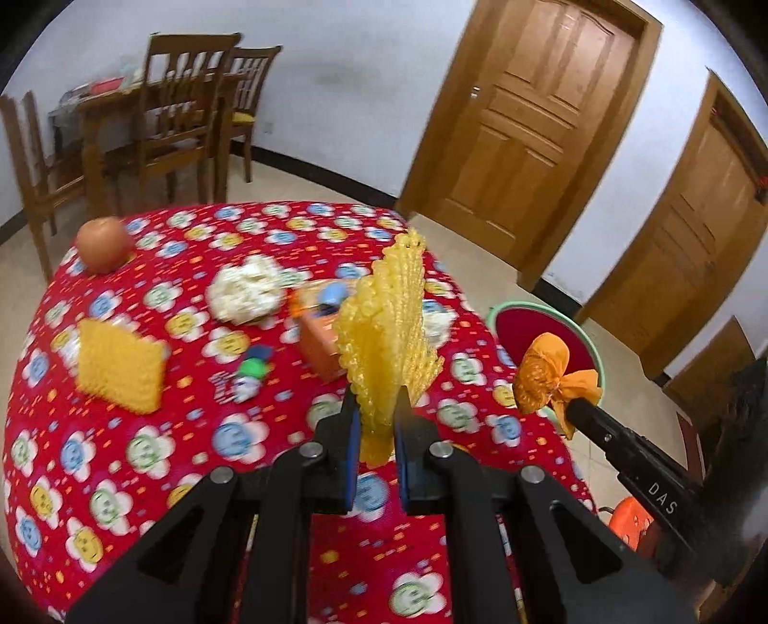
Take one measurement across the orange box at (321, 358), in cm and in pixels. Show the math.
Physical span ≈ 5.3 cm
Edges: (316, 316), (324, 382)
Apparent span = √((324 - 316)² + (382 - 316)²) = 66 px
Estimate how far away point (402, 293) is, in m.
0.107
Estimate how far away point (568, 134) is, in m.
1.201
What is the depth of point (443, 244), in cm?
172.5
